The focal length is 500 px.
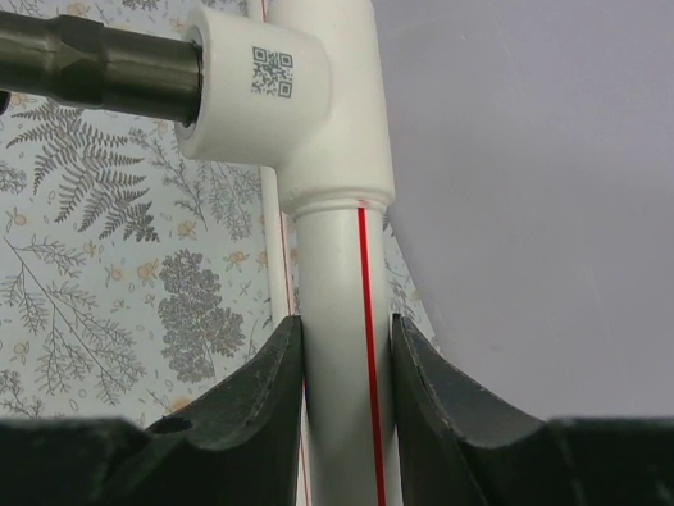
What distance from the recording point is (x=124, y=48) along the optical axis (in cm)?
11.5

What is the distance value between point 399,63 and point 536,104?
0.17 metres

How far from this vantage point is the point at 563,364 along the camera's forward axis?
59.4 cm

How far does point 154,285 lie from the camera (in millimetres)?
486

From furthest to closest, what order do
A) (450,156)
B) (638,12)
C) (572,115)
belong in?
(450,156) → (572,115) → (638,12)

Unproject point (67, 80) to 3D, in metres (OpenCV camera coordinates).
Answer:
(-0.058, -0.037, 0.112)

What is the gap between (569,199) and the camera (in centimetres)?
51.4

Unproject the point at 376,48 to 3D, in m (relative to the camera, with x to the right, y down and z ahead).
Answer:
(0.012, -0.060, 0.148)

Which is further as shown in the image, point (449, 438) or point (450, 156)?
point (450, 156)

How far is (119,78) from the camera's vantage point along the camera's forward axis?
4.52 inches

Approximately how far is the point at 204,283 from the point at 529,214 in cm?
35.9

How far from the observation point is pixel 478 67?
530 millimetres

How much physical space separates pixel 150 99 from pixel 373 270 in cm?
6.8

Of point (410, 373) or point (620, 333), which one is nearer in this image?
point (410, 373)

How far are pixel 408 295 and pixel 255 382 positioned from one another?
60.5cm

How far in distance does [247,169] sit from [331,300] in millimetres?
463

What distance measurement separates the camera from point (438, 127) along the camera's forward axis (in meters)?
0.59

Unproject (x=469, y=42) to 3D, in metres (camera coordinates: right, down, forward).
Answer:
(0.140, -0.220, 0.527)

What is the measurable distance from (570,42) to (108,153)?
444 mm

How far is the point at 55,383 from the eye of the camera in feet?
1.39

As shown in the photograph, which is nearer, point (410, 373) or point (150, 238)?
point (410, 373)

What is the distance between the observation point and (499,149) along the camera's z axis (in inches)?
21.62

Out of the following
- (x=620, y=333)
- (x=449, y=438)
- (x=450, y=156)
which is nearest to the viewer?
(x=449, y=438)
